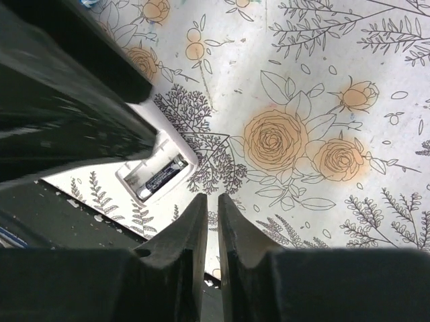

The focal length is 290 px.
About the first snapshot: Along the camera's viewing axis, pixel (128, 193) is 22 centimeters out.
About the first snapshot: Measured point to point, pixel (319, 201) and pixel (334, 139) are 4 centimeters apart.
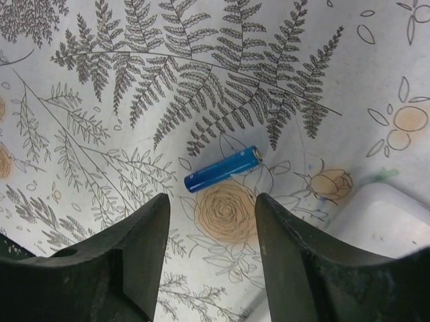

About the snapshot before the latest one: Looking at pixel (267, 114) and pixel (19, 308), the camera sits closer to pixel (19, 308).
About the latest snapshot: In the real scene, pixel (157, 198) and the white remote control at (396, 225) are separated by 10 centimeters, point to point.
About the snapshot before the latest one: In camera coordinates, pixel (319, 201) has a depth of 18 centimeters.
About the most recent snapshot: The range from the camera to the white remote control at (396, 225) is 12 centimeters.
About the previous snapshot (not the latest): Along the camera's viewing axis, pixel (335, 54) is 17 centimeters out.
